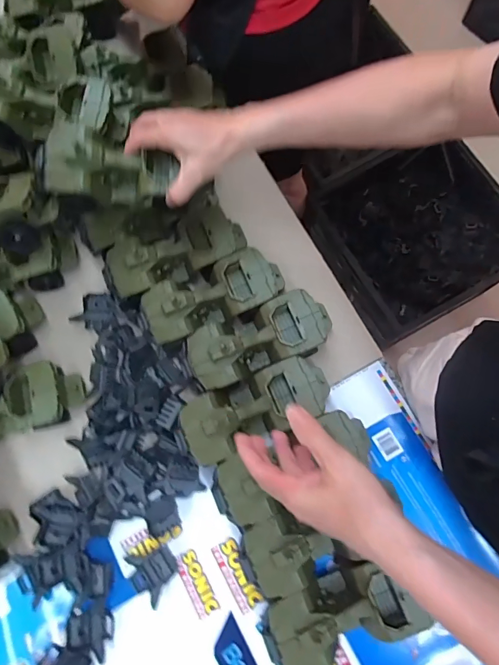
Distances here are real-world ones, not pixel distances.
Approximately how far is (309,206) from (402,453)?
29.56 inches

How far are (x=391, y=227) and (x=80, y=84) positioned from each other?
0.83 m

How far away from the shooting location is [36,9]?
63.8 centimetres

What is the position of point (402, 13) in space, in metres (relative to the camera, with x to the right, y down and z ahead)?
(0.629, -1.306, 1.610)

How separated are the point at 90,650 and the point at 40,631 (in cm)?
7.1

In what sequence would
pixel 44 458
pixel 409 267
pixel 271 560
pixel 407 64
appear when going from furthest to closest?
pixel 409 267
pixel 44 458
pixel 271 560
pixel 407 64

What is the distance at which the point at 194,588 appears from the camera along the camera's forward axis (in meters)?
0.49

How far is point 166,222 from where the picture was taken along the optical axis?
22.61 inches

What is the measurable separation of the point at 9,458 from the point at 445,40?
2.18 m

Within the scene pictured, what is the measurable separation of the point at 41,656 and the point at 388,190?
117.2 cm

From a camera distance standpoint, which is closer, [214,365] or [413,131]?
[413,131]

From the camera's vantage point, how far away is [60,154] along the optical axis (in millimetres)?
441

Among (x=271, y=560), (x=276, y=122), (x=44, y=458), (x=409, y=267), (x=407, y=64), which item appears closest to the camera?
(x=407, y=64)

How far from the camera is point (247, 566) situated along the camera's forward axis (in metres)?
0.44

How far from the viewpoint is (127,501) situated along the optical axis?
49.5 centimetres

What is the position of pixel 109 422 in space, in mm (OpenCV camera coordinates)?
(-183, 119, 527)

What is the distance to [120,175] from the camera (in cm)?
47.7

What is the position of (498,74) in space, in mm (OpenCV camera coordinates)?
(174, -180, 271)

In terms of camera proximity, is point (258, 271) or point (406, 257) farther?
point (406, 257)

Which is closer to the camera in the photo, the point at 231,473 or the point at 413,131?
the point at 413,131

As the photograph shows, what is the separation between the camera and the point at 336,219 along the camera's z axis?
1083 millimetres

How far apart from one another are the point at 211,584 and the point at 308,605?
0.432ft

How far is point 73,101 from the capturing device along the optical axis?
536mm
